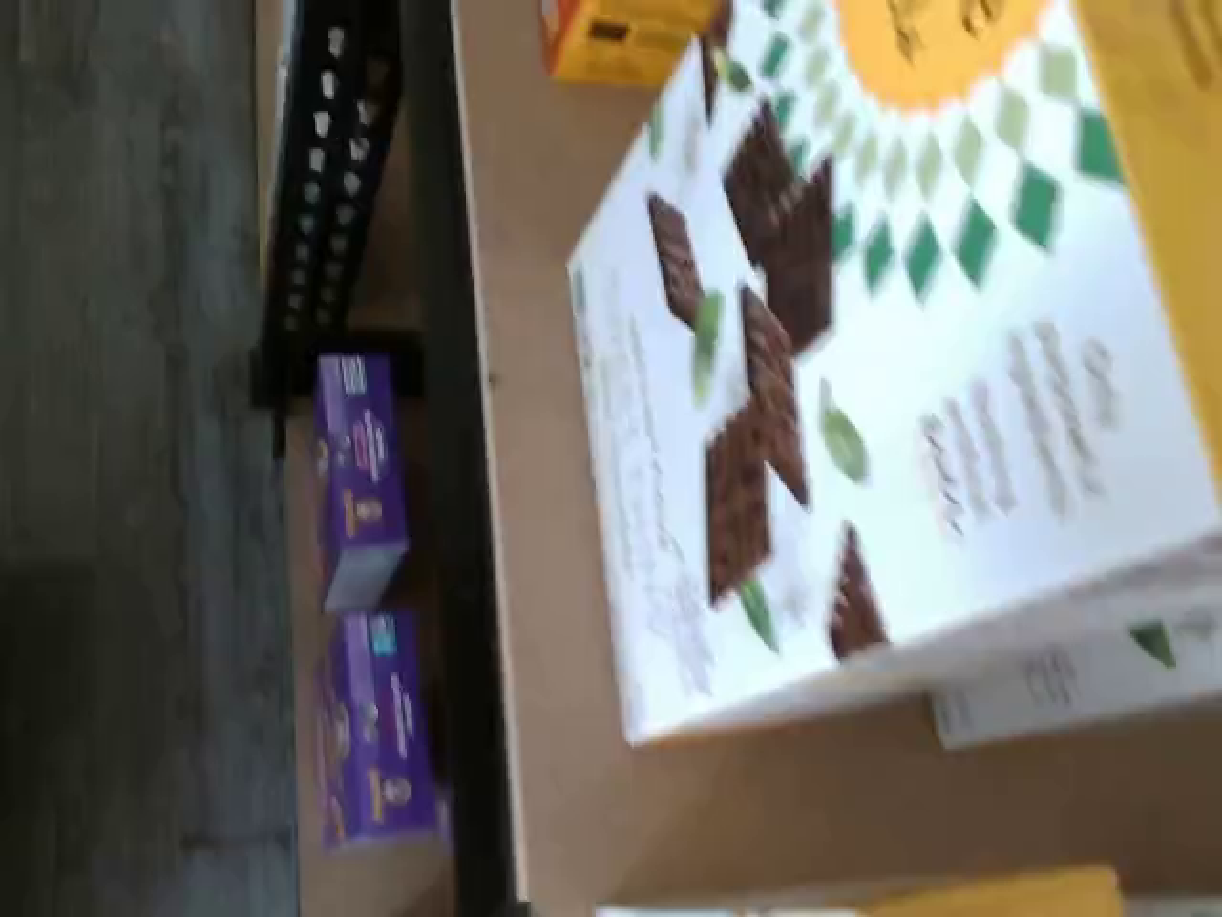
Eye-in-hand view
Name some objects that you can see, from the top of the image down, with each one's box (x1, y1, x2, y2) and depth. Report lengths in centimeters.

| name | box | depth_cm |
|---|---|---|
| yellow and white box | [569, 0, 1222, 741] | 17.9 |
| black perforated metal post | [252, 0, 420, 455] | 65.6 |
| purple box | [315, 355, 409, 611] | 75.6 |
| purple box | [317, 611, 437, 848] | 71.1 |

